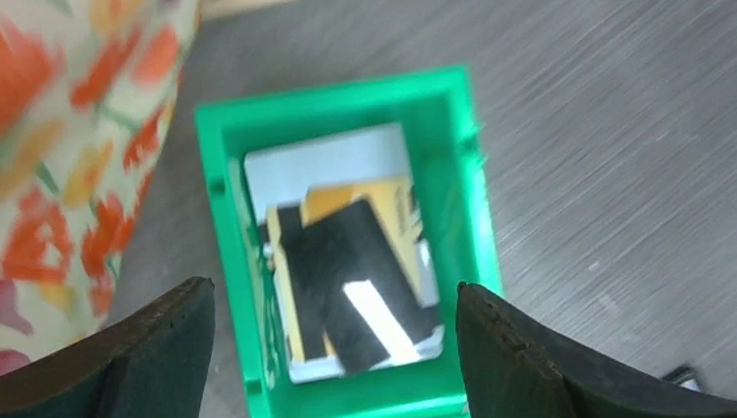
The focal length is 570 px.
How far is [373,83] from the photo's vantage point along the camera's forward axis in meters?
0.244

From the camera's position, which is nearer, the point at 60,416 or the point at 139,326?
the point at 60,416

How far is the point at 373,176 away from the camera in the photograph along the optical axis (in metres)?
0.301

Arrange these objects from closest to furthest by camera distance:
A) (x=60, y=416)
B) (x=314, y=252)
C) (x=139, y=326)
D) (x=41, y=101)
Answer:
(x=60, y=416) < (x=139, y=326) < (x=41, y=101) < (x=314, y=252)

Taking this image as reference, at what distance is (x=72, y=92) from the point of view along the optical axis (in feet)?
0.491

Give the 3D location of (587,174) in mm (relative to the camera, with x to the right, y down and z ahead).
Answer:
(129, -20, 340)

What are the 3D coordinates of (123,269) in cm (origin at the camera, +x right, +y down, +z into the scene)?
(-13.6, 3.3, 30.7)

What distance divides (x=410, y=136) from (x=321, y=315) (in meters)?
0.108

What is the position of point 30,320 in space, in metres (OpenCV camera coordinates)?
(-0.114, 0.037, 0.184)

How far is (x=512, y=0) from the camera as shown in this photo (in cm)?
32.9

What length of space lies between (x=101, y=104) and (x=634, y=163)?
0.963 feet

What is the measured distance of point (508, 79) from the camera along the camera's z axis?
13.04 inches

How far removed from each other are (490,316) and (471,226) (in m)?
0.141

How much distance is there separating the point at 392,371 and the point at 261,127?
154mm

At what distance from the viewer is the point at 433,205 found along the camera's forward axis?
1.013 ft

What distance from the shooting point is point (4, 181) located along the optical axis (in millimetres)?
146

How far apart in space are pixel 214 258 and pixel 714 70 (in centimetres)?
31.5

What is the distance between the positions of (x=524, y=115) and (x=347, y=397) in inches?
7.38

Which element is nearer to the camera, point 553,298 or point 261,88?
point 261,88

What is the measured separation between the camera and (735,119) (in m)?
0.350

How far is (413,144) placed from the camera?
0.313 m

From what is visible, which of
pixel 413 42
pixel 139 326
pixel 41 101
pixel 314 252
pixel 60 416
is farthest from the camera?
pixel 413 42

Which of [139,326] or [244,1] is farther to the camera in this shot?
[244,1]
